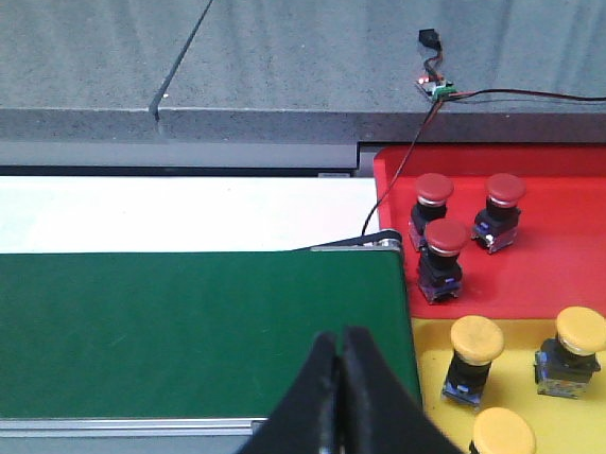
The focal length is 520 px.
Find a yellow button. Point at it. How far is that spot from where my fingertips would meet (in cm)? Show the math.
Where the fingertips would meet: at (349, 371), depth: about 11.7 cm
Yellow button: at (503, 437), depth: about 31.6 cm
Forward = object depth - fingertip depth = 31.6 - 11.7 = 19.9 cm
Right of the fingertips: about 9.7 cm
Down from the fingertips: about 9.3 cm
Distance = sqrt(forward^2 + right^2 + down^2) = sqrt(19.9^2 + 9.7^2 + 9.3^2) = 24.0 cm
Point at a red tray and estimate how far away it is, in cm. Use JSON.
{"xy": [595, 246], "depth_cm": 54.4}
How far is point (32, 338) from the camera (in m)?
0.377
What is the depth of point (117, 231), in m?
0.564
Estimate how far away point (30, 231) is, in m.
0.564
